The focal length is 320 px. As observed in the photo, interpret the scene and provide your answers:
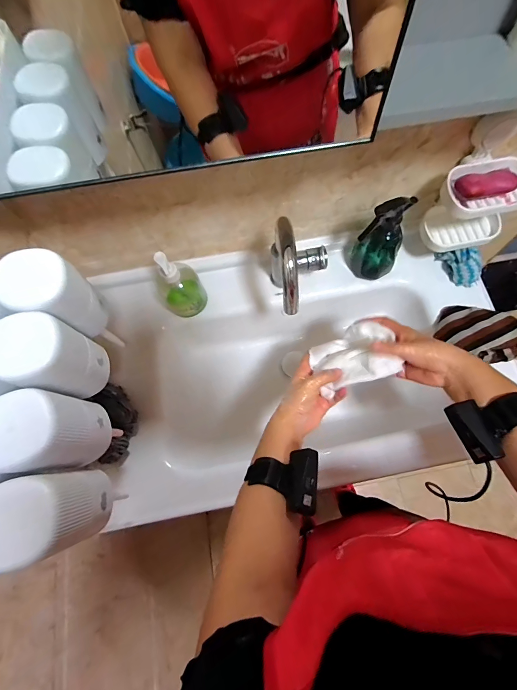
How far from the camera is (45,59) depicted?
408mm

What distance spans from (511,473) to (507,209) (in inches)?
15.51

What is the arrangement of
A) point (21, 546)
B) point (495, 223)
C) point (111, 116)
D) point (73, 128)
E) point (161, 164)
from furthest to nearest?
1. point (161, 164)
2. point (111, 116)
3. point (495, 223)
4. point (73, 128)
5. point (21, 546)

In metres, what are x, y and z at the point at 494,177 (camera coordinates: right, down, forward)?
(0.363, -0.257, 0.460)

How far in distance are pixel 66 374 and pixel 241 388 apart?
15.36 inches

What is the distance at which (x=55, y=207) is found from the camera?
0.482 m

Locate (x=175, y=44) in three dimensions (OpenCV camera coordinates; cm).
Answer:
(-13.3, -49.0, 51.9)

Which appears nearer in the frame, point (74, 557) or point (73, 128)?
point (73, 128)

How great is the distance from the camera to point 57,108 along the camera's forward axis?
1.275 feet

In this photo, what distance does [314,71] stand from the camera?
0.619 m

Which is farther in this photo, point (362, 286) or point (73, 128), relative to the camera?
point (362, 286)

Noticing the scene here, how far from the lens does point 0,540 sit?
0.251m

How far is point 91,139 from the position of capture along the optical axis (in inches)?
18.20

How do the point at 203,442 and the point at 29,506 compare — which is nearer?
the point at 29,506

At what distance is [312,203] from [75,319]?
16.32 inches

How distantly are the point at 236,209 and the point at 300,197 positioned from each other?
11.1 centimetres

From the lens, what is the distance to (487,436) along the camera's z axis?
1.116 feet

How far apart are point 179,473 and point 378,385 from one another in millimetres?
449

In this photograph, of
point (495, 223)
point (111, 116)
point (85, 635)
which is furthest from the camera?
point (111, 116)

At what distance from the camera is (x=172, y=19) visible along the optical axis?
19.63 inches

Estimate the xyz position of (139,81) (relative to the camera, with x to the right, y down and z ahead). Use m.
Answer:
(-0.419, -0.935, 1.138)

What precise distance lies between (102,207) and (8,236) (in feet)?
0.427

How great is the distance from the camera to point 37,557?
0.827ft
